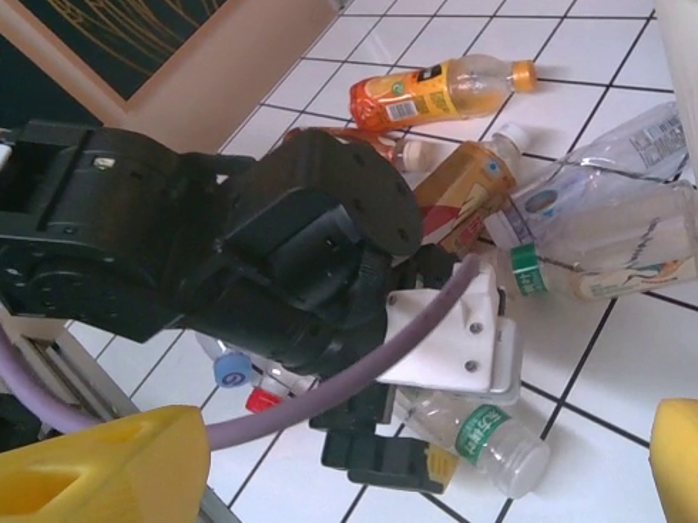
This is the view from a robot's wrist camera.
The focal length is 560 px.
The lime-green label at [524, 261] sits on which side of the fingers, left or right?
That's right.
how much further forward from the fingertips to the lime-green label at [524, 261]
11.3 in from the fingertips.
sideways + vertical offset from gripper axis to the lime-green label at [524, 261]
The gripper should go 3.0 in to the right and 5.3 in down.
